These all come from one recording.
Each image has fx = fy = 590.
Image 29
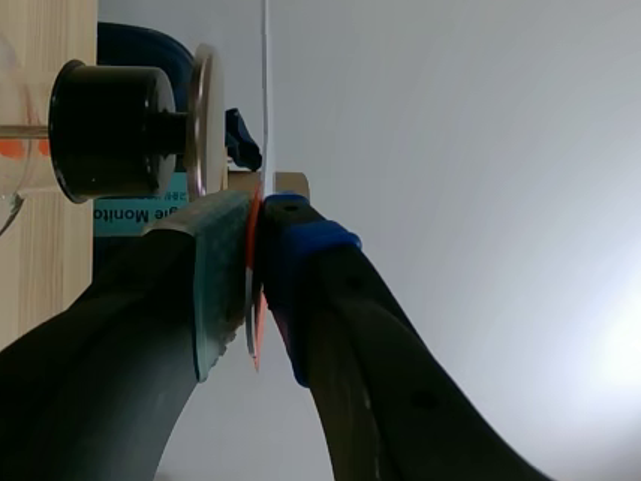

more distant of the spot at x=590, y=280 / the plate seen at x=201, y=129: the spot at x=590, y=280
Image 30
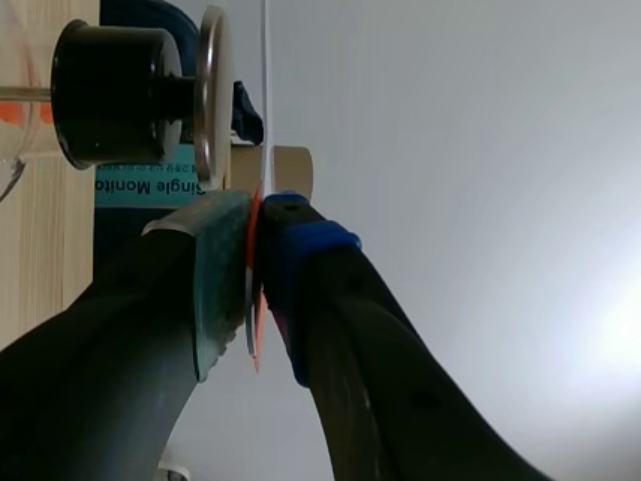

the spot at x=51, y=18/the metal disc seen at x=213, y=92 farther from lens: the spot at x=51, y=18
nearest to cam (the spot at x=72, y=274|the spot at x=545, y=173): the spot at x=72, y=274
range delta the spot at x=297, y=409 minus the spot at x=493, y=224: 2 ft
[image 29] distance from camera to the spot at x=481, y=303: 5 ft
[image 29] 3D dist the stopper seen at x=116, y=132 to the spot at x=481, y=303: 4 ft
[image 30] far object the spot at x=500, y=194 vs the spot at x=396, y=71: the spot at x=500, y=194
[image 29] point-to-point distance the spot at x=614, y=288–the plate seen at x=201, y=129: 5 ft
